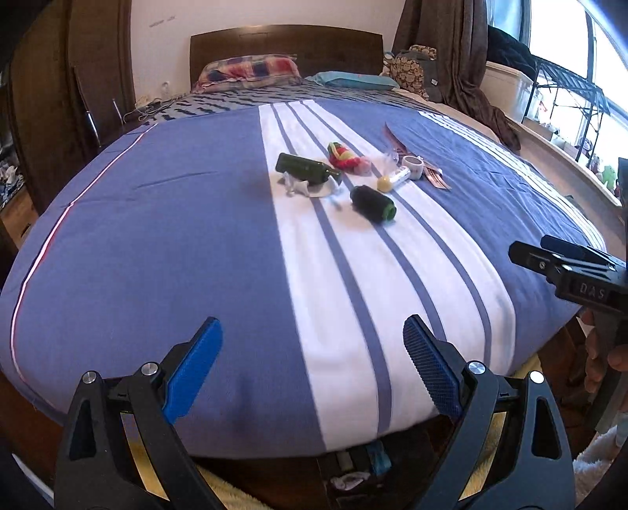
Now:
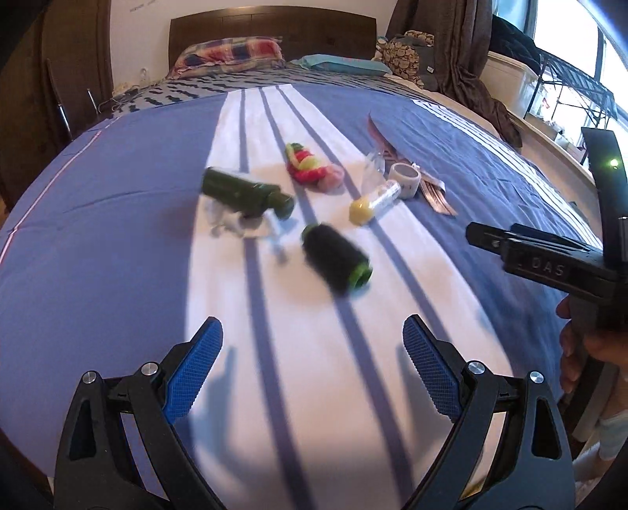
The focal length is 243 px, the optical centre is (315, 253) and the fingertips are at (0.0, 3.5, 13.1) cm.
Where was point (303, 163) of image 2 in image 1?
[342, 155]
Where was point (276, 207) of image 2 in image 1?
[334, 177]
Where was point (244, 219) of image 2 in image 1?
[309, 186]
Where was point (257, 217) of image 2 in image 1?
[320, 184]
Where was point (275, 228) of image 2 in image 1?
[331, 190]
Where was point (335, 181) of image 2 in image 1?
[366, 166]
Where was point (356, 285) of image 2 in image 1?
[388, 217]
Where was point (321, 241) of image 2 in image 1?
[364, 193]
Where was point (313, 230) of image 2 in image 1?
[358, 188]
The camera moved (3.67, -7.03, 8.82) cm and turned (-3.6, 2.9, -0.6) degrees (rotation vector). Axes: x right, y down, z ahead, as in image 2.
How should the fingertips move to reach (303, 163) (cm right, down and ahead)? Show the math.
In image 1: (342, 155)
Lens distortion: too large to triangulate
Estimated depth ≈ 23.1 cm
Right of the camera ≈ -1.2 cm
Down from the camera ≈ -9.0 cm
Offset = (right, down, depth) − fingertips = (-1.2, -9.0, 23.1) − (0.0, 3.5, 13.1) = (-1.2, -12.5, 10.0) cm
Between the fingers? no
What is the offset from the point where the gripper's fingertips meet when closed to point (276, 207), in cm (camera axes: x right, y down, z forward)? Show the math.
In image 1: (334, 177)
Lens distortion: too large to triangulate
Estimated depth ≈ 18.0 cm
Right of the camera = (x − centre x) × depth ÷ focal length = (276 − 315) × 18.0 ÷ 243 = -2.9 cm
Down from the camera = (y − centre y) × depth ÷ focal length = (207 − 253) × 18.0 ÷ 243 = -3.4 cm
Offset = (right, down, depth) − fingertips = (-2.9, -3.4, 18.0) − (0.0, 3.5, 13.1) = (-2.9, -6.9, 4.9) cm
Between the fingers? no
